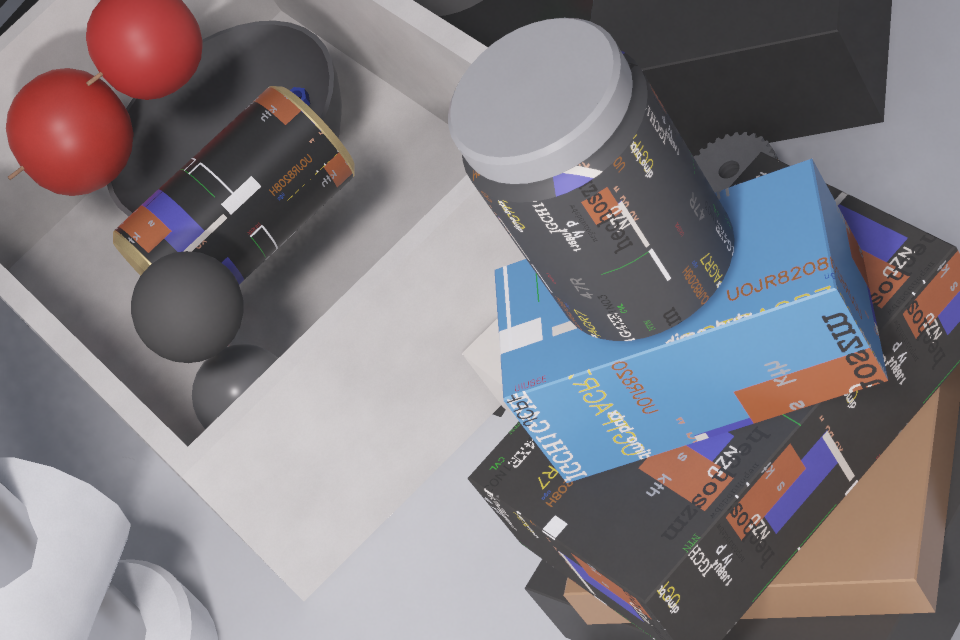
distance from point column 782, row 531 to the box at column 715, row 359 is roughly 0.09m
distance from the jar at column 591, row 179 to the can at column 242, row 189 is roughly 0.43m
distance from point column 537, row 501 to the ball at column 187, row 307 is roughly 0.28m
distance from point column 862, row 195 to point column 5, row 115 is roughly 0.52m
